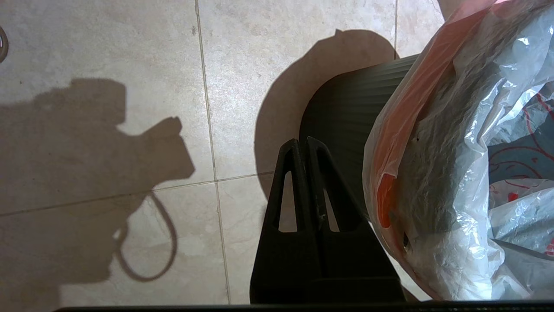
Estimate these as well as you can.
Of the spot at pixel [523, 247] and the spot at pixel [269, 149], nearest the camera position is the spot at pixel [523, 247].
Looking through the camera, the spot at pixel [40, 151] is about 31.0 cm away.
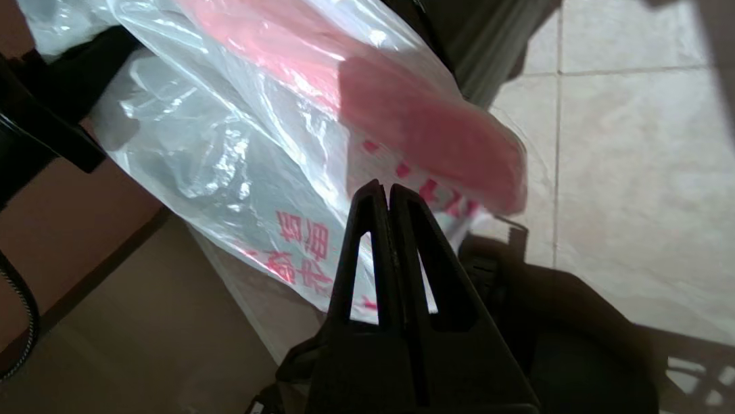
Of the spot at pixel [72, 277] and the spot at pixel [607, 153], nearest the camera position is the spot at pixel [607, 153].
Looking through the camera, the spot at pixel [151, 221] is about 71.9 cm away.
